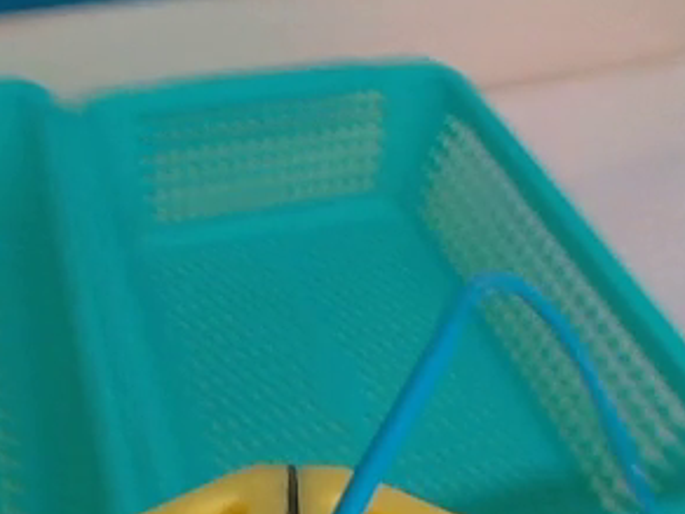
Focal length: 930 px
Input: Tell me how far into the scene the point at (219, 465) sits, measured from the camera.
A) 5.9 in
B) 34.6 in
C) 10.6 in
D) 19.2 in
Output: D
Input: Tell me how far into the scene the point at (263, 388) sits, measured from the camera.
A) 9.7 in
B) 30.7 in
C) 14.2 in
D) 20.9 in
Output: D
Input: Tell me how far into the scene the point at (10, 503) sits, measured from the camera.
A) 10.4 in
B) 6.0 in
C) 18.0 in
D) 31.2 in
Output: C
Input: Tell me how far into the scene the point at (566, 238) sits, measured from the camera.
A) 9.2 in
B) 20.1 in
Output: B
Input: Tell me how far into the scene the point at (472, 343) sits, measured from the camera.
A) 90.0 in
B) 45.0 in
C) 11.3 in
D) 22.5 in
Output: D
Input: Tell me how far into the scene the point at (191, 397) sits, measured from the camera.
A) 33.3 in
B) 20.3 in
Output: B
